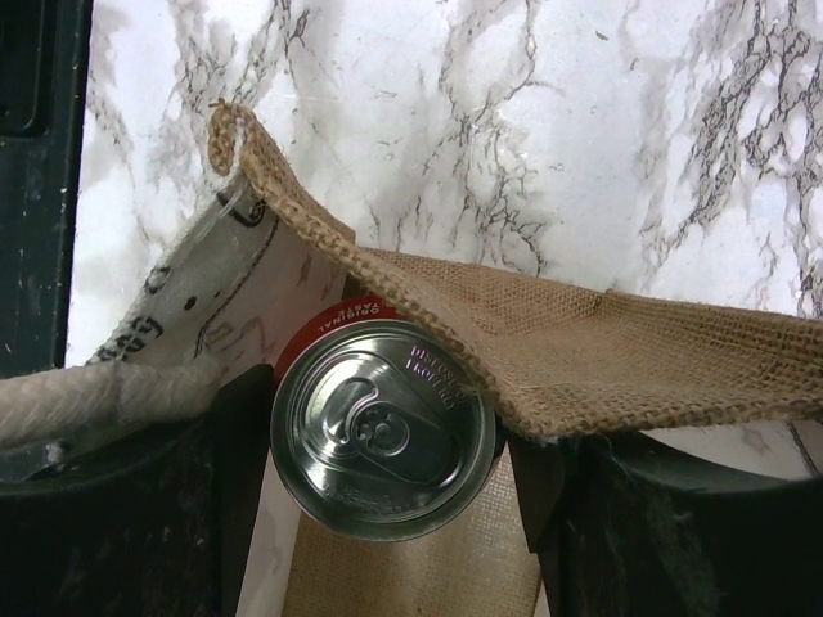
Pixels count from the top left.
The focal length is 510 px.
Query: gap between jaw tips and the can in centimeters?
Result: 3.5
